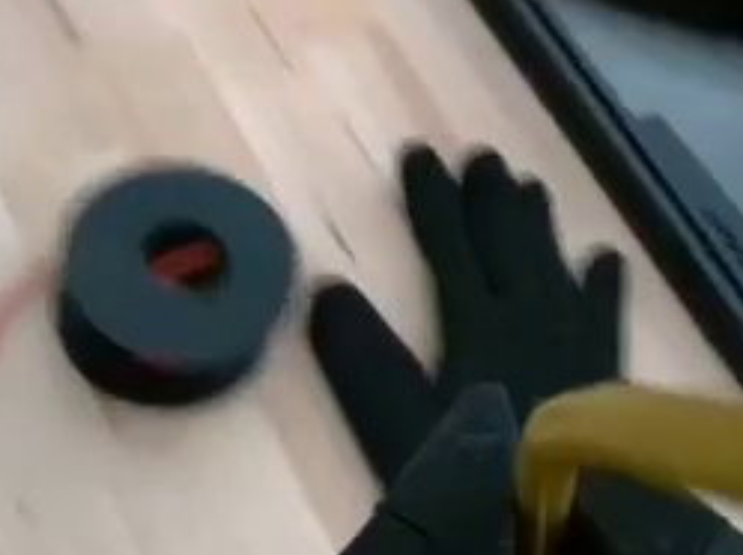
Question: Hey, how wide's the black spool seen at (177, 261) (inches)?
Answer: I'd estimate 2.3 inches.

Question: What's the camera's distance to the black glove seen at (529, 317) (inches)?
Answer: It's 13.2 inches away.

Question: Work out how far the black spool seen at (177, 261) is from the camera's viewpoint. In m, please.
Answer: Close to 0.280 meters.

